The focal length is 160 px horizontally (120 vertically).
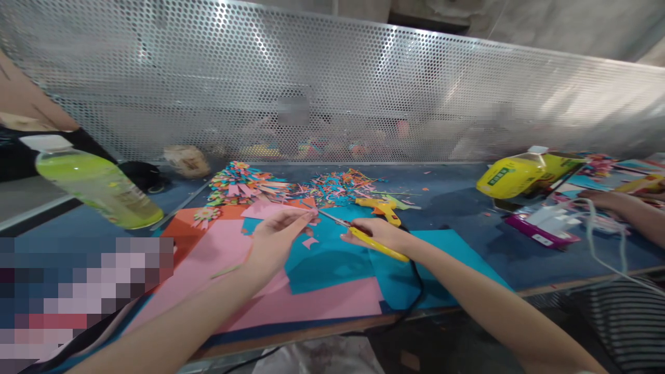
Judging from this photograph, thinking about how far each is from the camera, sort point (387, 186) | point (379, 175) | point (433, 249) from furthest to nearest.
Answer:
1. point (379, 175)
2. point (387, 186)
3. point (433, 249)

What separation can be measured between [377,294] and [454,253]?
7.03 inches

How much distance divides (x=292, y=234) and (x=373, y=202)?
0.818 feet

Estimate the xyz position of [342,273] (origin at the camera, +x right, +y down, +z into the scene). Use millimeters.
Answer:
(11, 177, 255)

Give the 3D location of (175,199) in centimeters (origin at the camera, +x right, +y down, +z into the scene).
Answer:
(-40.4, 3.9, 41.1)

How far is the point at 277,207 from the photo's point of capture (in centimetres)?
38.8

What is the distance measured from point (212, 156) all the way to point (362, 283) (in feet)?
2.29

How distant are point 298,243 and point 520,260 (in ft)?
1.39

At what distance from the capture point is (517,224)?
1.300 feet

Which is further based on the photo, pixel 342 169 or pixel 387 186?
pixel 342 169

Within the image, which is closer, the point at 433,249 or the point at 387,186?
the point at 433,249

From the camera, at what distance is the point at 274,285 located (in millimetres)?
236

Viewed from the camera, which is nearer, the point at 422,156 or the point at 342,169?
the point at 342,169

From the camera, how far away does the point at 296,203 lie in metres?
0.41

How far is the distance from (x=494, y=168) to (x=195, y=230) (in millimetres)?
812

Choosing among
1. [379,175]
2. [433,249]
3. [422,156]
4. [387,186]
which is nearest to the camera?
[433,249]

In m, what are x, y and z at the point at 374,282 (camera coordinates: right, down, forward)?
(0.059, 0.191, 0.250)

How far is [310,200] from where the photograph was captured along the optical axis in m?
0.43

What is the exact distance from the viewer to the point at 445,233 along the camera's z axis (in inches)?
14.02

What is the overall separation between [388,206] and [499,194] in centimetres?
40.3

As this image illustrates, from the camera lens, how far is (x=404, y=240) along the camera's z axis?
0.761 ft

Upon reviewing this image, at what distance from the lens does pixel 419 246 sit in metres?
0.23

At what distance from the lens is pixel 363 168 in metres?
0.66
